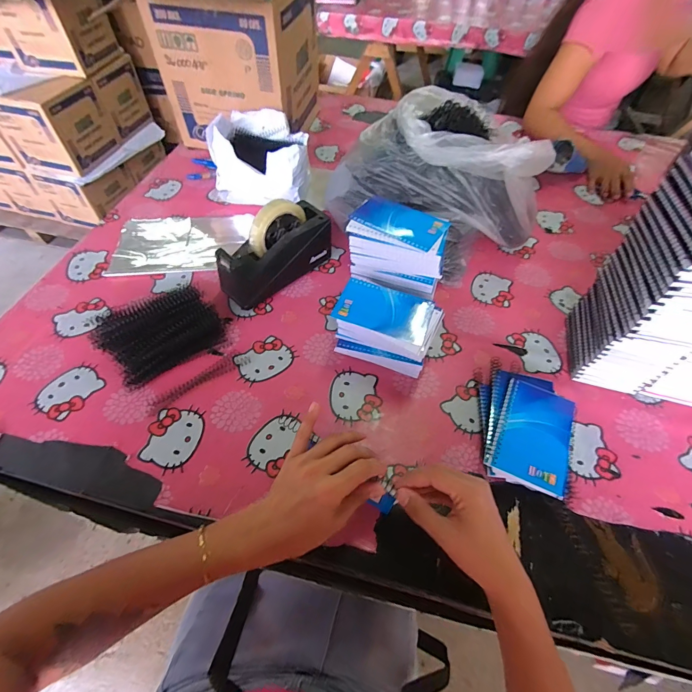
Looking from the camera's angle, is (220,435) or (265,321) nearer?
(220,435)

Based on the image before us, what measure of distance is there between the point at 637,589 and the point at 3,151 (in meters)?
2.748

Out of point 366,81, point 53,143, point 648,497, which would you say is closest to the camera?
point 648,497

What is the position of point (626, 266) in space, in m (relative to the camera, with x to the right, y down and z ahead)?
(0.370, -0.105, 0.467)

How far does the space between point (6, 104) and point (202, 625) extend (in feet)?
7.107

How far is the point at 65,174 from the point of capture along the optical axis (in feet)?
5.910

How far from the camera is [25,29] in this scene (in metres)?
1.549

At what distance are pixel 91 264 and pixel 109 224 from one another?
114 mm

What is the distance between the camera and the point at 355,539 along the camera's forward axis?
0.417 metres

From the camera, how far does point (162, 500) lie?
1.425ft

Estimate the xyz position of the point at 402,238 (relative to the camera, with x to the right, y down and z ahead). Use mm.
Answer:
(81, -153, 506)

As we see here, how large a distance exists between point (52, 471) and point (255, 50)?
834 mm

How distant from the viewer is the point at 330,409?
1.675 ft

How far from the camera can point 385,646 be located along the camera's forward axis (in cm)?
49.5

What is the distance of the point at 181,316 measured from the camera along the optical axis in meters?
0.553

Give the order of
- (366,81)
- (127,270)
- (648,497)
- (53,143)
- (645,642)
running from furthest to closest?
(366,81), (53,143), (127,270), (648,497), (645,642)

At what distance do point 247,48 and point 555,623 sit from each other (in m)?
1.063

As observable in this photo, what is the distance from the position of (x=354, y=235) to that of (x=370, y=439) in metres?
0.291

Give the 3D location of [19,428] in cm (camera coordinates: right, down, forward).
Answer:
(-44.7, 11.3, 48.6)

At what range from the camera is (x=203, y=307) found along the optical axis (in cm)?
57.1

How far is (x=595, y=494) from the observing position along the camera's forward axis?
17.95 inches

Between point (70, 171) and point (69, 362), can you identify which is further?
point (70, 171)

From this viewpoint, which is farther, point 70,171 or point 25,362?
point 70,171
